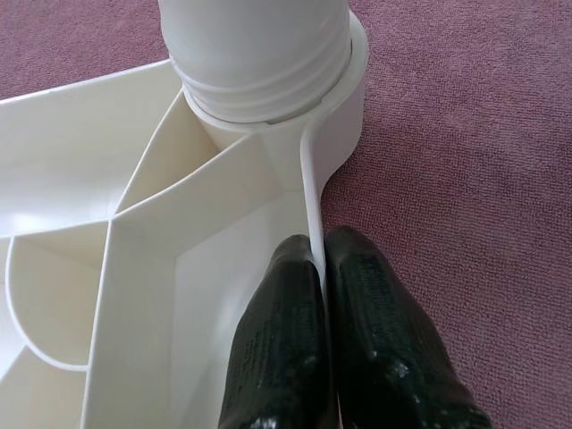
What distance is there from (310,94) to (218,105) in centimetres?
2.8

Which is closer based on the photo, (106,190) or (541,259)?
(541,259)

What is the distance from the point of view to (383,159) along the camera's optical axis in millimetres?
143

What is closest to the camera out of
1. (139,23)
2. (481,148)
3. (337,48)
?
(337,48)

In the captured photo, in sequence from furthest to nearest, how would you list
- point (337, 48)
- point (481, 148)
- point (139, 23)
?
point (139, 23)
point (481, 148)
point (337, 48)

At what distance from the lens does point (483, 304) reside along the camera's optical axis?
4.46 inches

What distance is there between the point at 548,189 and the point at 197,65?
0.120 m

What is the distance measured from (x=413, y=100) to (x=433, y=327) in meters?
0.116

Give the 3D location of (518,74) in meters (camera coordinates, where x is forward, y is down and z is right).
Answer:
(0.146, -0.056, 0.092)

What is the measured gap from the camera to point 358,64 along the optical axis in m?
0.108

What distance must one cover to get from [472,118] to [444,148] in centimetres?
1.8

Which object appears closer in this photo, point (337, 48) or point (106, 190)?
point (337, 48)

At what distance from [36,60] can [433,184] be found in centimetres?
28.3

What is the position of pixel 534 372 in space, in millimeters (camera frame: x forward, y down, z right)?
(103, 45, 69)

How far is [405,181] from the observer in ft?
0.450

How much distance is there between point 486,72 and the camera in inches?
5.91

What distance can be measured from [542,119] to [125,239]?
158 millimetres

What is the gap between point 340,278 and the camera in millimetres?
68

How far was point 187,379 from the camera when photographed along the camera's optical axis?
0.127 meters

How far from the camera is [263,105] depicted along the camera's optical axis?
4.07 inches

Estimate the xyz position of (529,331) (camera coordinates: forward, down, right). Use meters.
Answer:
(0.107, 0.035, 0.071)

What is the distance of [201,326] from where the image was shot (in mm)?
134
